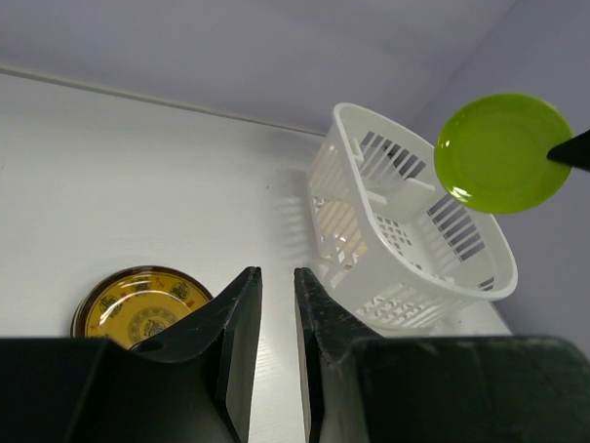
distance camera to the rack near [407, 236]: 803 mm
the point at [167, 95] depth from viewpoint: 739 mm
the rack near [407, 236] ↔ the point at [452, 82] distance: 446 mm
line length the point at [452, 167] to the point at [102, 57]: 587 mm
the point at [400, 376] distance from viewpoint: 31 mm
deeper of the point at [31, 159] and the point at [485, 10]: The point at [485, 10]
foreground pick, the point at [452, 82] vs the point at [102, 57]: The point at [102, 57]
the point at [452, 167] camera range: 504 mm
